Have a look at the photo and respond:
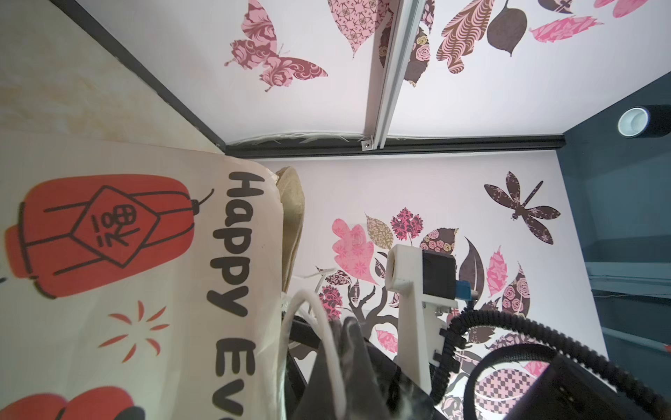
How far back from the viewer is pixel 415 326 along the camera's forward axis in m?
0.153

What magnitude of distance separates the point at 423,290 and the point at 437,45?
1.281 ft

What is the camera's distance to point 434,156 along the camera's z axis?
682 millimetres

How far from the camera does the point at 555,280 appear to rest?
0.594 m

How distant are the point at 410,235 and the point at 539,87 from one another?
40.2 centimetres

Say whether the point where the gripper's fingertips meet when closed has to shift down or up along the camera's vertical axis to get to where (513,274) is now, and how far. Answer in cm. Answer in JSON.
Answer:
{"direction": "down", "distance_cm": 12.8}

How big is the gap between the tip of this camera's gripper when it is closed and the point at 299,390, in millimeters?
110

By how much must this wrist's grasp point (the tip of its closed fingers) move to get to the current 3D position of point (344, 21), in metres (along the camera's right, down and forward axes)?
(0.009, -0.307, 0.266)

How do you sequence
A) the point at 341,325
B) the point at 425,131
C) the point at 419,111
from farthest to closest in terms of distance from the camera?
the point at 425,131 → the point at 419,111 → the point at 341,325

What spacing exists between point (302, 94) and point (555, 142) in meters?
0.703

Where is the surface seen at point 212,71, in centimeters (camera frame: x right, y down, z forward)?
(-24.0, -22.5, 44.2)

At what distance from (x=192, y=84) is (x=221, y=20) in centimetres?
15.8

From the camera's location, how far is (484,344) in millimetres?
568

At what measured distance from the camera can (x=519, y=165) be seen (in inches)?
26.29

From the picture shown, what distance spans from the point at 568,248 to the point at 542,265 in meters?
0.082

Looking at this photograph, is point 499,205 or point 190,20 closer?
point 190,20

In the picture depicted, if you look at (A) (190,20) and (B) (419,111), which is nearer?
(A) (190,20)

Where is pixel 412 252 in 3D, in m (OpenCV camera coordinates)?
(0.055, 0.036, 0.174)

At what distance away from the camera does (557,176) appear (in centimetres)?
65.7

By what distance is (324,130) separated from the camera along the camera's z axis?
655mm

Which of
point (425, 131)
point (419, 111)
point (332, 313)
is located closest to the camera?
point (419, 111)

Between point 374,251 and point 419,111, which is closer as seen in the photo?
point 419,111

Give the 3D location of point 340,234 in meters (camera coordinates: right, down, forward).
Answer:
(0.004, 0.088, 0.639)

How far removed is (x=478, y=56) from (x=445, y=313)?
42.5cm

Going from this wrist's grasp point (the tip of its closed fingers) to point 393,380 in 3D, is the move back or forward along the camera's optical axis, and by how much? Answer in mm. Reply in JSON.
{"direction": "forward", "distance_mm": 38}

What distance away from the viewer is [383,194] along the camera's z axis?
661 mm

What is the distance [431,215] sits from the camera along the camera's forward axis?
0.643 m
